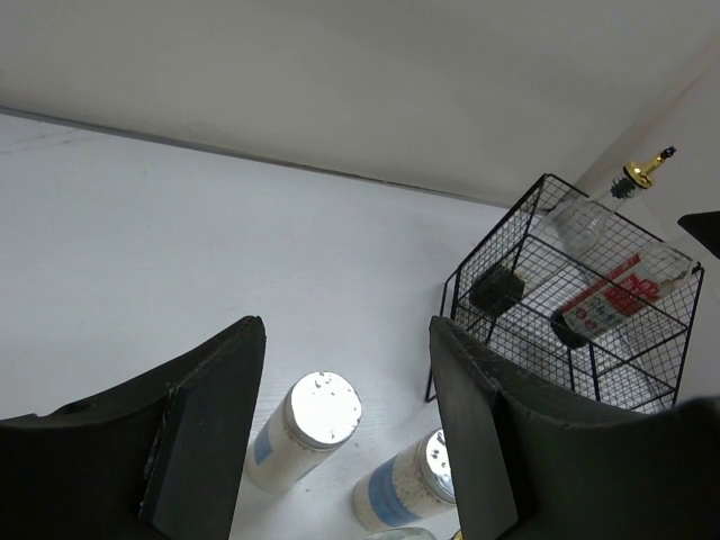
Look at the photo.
The silver-lidded jar near (318, 415), left of the hand or right of it? Reply in plain English. Answer: Relative to the end effector, the silver-lidded jar near (318, 415) falls on the left.
